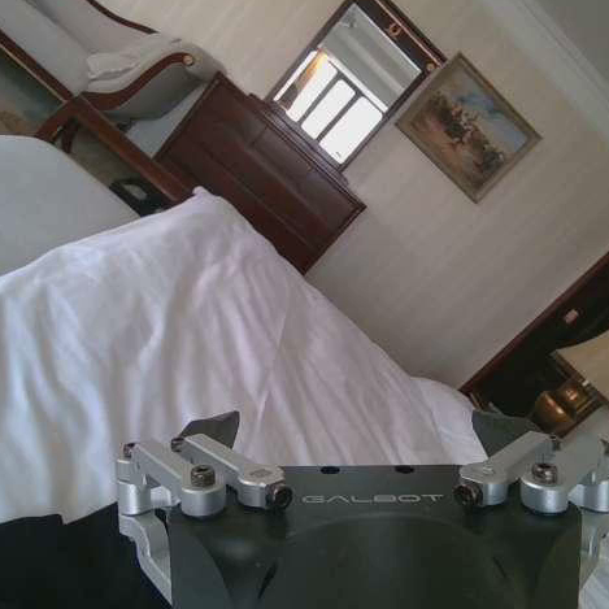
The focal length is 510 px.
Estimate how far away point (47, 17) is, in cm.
300.8
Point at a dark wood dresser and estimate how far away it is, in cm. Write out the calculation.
Pixel: (230, 147)
Opposite edges: (187, 115), (341, 233)
Size in the image = √((341 − 187)² + (233 − 115)²) = 194 px
True size ≈ 114.5 cm
Depth = focal length × true size ÷ size in the image = 510 × 114.5 ÷ 194 = 301.0 cm
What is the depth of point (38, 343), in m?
0.583
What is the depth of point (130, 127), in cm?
329.1
